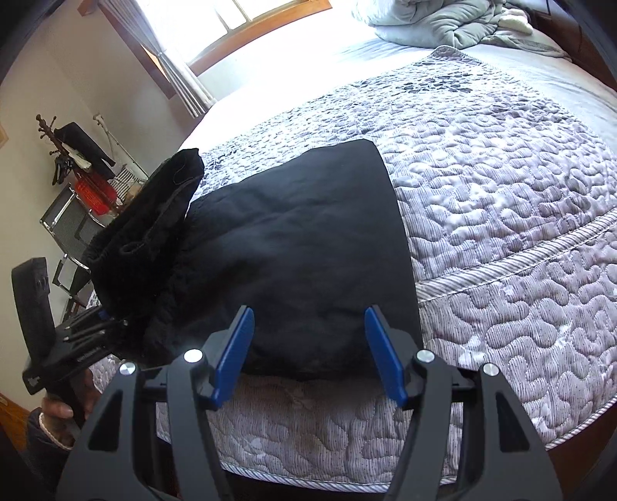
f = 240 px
<question>How far away does the surface at <293, 397> sit from the point where this was shot (millimeters)?</question>
<answer>It's roughly 164 mm from the lens.</answer>
<question>Please determine whether the surface at <404, 385> is closer to the camera than the surface at <362, 446>. Reply YES or NO.</question>
<answer>YES.</answer>
<question>Farther one, the surface at <284, 321> or the surface at <478, 171>?</question>
<answer>It's the surface at <478, 171>.</answer>
<question>Quick check: how far is the surface at <272, 343> from the surface at <404, 385> (millimeters)?</question>
<answer>About 95 mm apart.</answer>
